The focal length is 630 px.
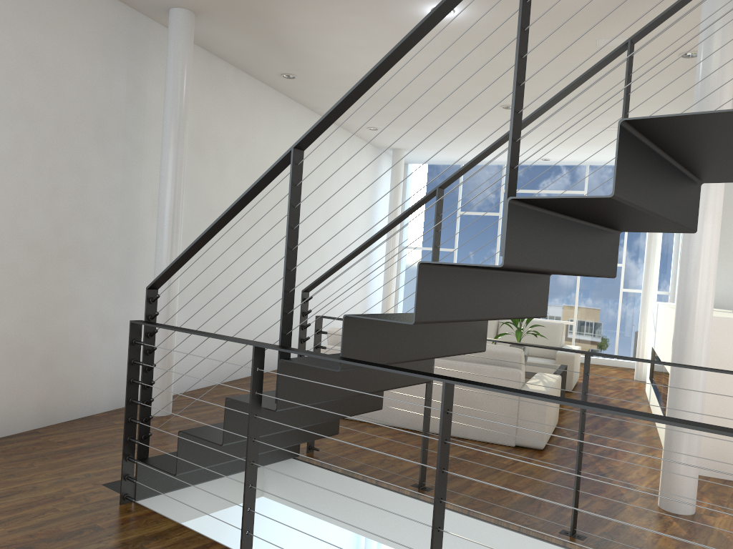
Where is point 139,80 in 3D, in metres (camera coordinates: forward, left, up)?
(3.85, 1.38, 1.28)

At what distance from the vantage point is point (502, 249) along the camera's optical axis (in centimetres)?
154

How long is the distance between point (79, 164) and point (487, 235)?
18.6ft

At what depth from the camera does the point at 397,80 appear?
15.8ft

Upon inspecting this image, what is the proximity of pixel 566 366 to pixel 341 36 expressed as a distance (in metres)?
3.07

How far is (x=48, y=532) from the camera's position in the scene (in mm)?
2145

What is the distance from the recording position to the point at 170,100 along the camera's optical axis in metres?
3.72

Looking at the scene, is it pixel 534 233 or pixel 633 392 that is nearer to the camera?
pixel 534 233

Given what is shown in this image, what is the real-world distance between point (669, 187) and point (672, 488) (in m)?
1.59

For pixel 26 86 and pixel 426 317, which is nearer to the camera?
pixel 426 317

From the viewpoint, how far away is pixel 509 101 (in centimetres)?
516

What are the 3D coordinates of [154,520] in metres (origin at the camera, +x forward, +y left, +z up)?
(2.31, 0.77, -0.83)

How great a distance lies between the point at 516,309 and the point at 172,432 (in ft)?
7.03

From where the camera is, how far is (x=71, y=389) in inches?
140

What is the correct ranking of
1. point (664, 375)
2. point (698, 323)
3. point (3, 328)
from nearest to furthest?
point (698, 323) → point (3, 328) → point (664, 375)

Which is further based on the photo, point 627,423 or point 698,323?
point 627,423

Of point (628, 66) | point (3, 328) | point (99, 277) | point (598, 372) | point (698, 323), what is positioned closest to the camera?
point (628, 66)

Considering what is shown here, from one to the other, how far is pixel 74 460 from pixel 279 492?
3.28 feet

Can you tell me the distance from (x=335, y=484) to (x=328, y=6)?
255 cm

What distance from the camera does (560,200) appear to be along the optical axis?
1.50 meters

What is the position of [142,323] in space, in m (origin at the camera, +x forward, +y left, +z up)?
(2.35, 0.83, -0.12)

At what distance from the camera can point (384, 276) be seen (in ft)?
25.0

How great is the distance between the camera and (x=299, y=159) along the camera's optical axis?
2.00 m
